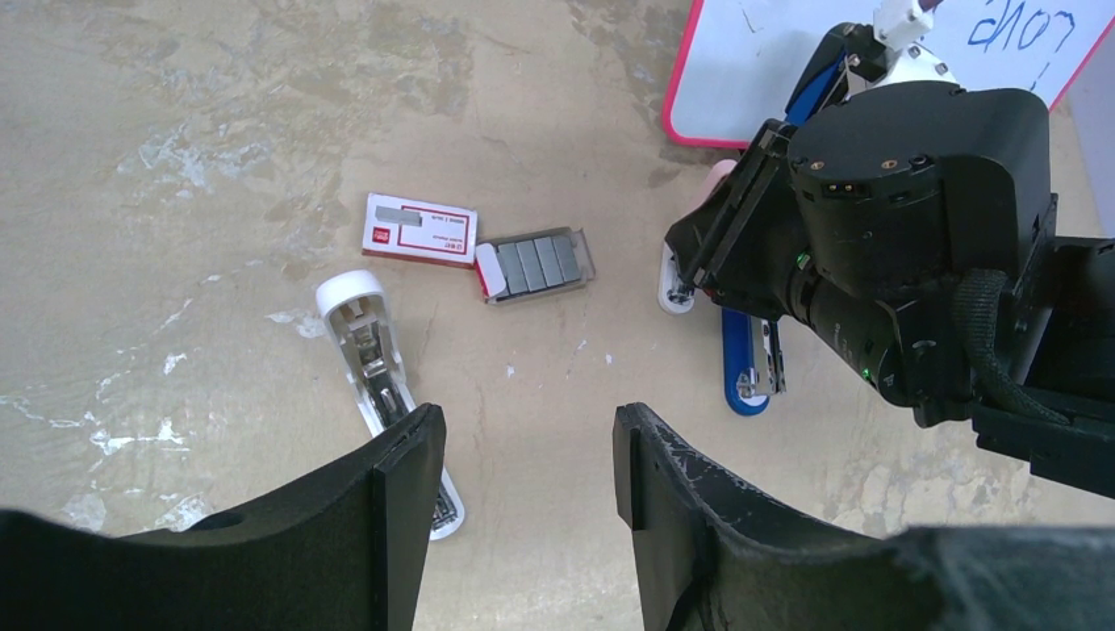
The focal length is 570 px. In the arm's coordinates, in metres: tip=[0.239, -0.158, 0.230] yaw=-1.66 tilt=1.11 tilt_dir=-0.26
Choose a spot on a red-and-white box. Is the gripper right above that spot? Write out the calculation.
Red-and-white box: pixel (416, 230)
Spot straight below the gripper: (435, 444)
Offset right in the picture ≈ -0.022 m
Offset up in the picture ≈ 0.129 m
Picture right, in the arm's axes = (cos(yaw), sin(yaw)) = (cos(-1.66), sin(-1.66)) = (-0.089, -0.996)
Picture up, in the arm's axes = (-sin(yaw), cos(yaw)) = (0.996, -0.089)
Move = offset right × picture right + offset up × picture up = -0.022 × (-0.089, -0.996) + 0.129 × (0.996, -0.089) = (0.130, 0.010) m
Goal = tip + move = (0.239, -0.158) + (0.130, 0.010) = (0.369, -0.148) m
Length of the move = √(0.130² + 0.010²) = 0.130 m
Lined up (within 0.02 m)? 0.130 ≥ 0.02, so no
